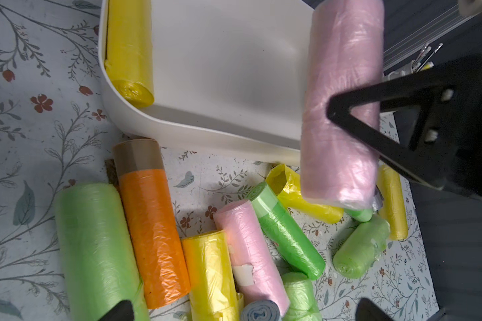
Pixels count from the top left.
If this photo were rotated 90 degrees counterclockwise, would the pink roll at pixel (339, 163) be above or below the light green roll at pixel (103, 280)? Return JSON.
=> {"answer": "above"}
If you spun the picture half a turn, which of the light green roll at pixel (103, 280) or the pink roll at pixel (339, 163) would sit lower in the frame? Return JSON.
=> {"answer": "the pink roll"}
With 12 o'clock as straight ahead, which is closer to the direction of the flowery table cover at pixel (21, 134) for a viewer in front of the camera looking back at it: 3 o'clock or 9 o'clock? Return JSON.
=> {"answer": "3 o'clock"}
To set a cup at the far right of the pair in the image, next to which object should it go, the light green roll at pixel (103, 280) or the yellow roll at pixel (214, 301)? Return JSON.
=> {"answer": "the yellow roll"}
